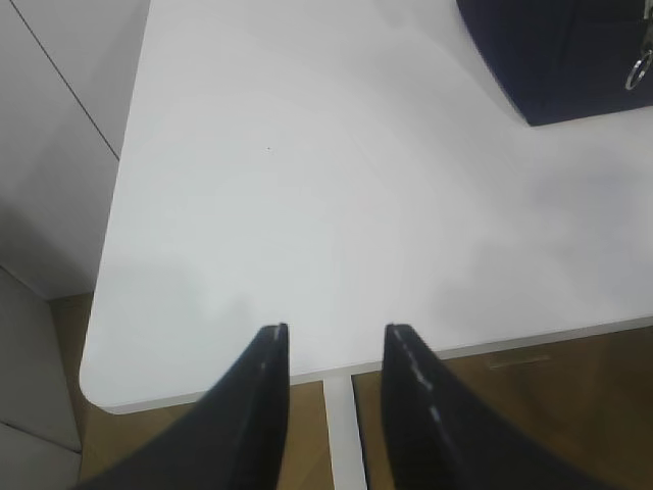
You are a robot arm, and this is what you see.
> What is the lunch bag at column 555, row 56's position relative to the fingertips, in the tool frame in centimetres?
right 16.4, up 5.7, forward 29.3
